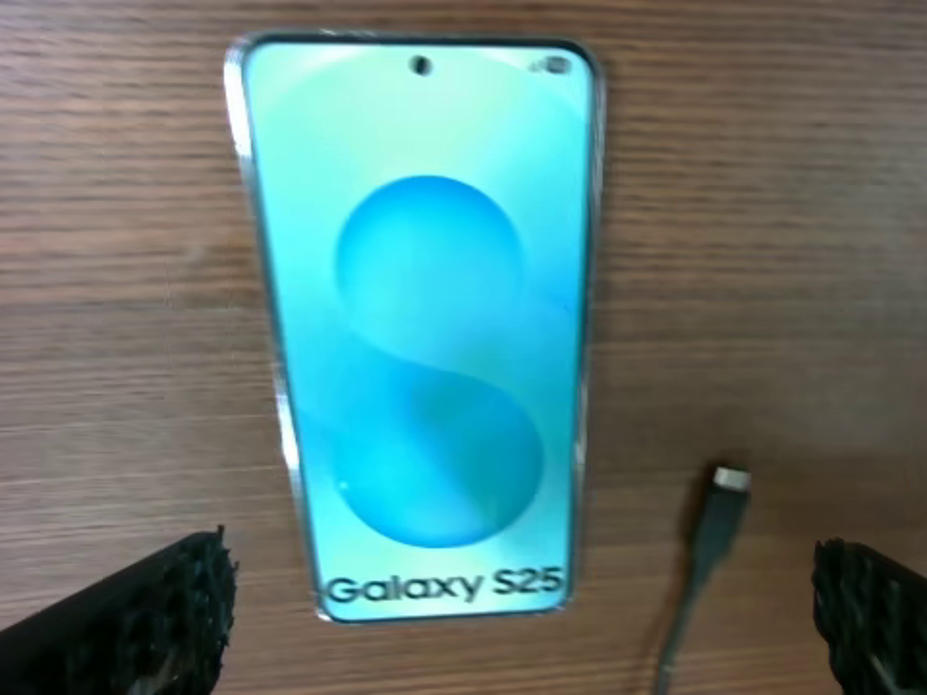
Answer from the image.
- L/R offset from the fingertips to the phone @ [421, 138] (centimeters; positive means right): -2.2
- forward gap from the fingertips along the gripper's axis to the phone @ [421, 138] (centimeters): 6.0
- the phone @ [421, 138] vertical misalignment, end effector frame (centimeters; positive means down): -5.5
